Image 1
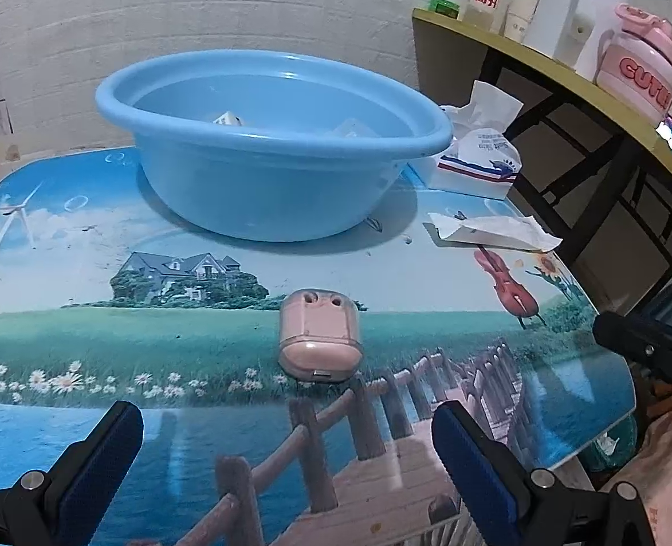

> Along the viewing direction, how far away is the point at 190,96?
About 27.7 centimeters.
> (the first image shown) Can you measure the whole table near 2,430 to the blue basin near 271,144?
About 18.7 centimeters.
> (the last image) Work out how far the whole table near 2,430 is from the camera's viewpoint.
About 9.8 centimeters.
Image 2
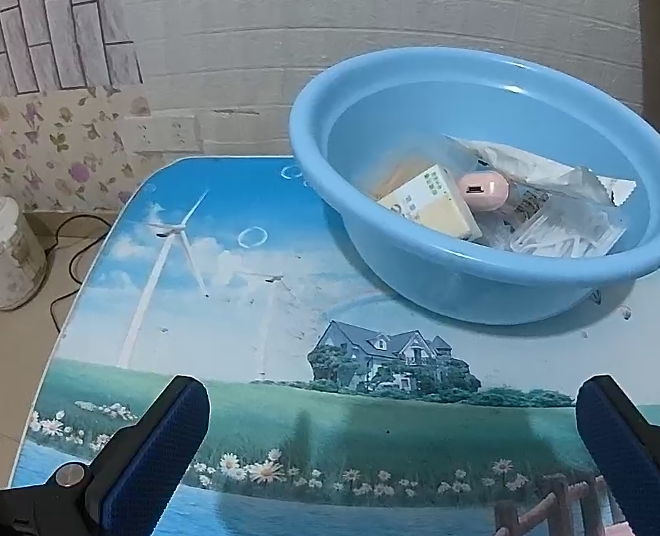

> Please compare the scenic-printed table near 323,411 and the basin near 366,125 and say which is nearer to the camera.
The scenic-printed table.
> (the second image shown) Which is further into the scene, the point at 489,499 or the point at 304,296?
The point at 304,296.
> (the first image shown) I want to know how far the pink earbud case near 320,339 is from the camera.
About 15.4 centimeters.
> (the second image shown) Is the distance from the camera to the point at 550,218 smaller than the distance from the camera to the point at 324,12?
Yes.
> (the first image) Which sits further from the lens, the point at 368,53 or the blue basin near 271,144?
The point at 368,53.
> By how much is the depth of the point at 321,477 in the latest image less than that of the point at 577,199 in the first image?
31.5 centimeters.
